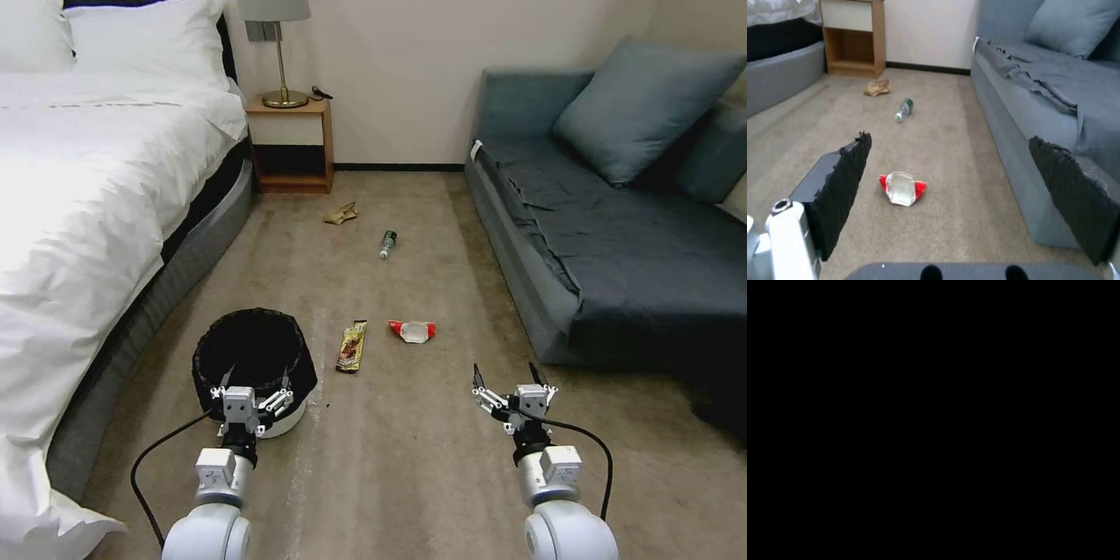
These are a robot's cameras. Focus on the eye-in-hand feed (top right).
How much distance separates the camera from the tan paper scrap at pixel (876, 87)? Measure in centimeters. 128.3 cm.
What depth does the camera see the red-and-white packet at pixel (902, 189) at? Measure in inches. 24.1 in.
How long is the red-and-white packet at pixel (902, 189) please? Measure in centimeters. 14.5 cm.
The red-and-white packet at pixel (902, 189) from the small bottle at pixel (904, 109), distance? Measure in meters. 0.510 m.
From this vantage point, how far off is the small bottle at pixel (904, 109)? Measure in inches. 41.5 in.
